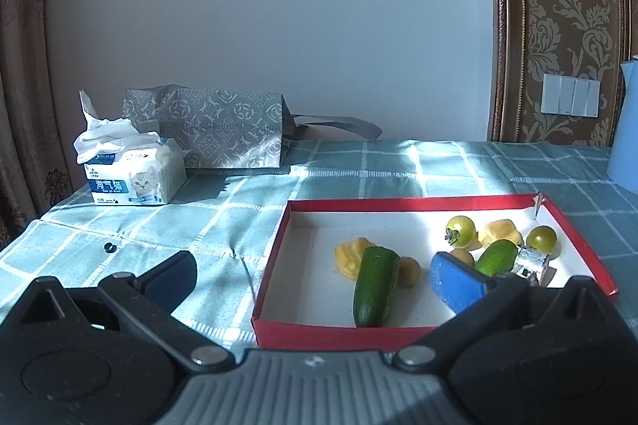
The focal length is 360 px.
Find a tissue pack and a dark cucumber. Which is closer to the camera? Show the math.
Tissue pack: at (135, 174), depth ≈ 43.7 cm
Dark cucumber: at (375, 291), depth ≈ 25.7 cm
Depths: 25.7 < 43.7
Closer to the camera: dark cucumber
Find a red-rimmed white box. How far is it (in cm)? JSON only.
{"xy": [339, 334], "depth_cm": 22.4}
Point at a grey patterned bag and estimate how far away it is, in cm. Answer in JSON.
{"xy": [211, 132], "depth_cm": 54.9}
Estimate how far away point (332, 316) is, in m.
0.27
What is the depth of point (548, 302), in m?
0.08
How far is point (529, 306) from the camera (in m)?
0.08
